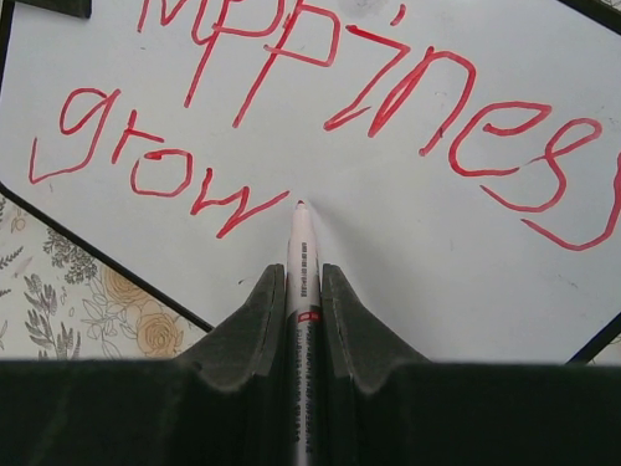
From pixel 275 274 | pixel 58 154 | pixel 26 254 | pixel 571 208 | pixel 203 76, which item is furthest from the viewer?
pixel 26 254

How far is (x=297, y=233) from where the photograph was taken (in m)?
0.159

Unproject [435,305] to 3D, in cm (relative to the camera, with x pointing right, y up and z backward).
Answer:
(5.3, -3.0, -20.7)

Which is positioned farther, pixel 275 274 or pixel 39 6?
pixel 39 6

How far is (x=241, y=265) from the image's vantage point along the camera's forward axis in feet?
0.758

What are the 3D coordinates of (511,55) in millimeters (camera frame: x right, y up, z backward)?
(69, 61, -165)

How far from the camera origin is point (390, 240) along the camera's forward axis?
20.2 cm

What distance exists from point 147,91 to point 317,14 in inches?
3.33

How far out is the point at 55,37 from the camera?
0.217 metres

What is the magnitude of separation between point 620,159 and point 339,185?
10.2 cm

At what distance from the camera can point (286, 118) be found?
197mm

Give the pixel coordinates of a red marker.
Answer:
(301, 235)

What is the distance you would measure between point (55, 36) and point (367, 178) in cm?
15.6

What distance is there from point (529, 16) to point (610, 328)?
122 millimetres

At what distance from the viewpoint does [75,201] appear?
0.823 feet

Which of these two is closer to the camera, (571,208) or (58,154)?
(571,208)

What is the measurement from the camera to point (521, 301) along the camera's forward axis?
0.196 metres

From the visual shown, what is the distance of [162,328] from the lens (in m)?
0.290
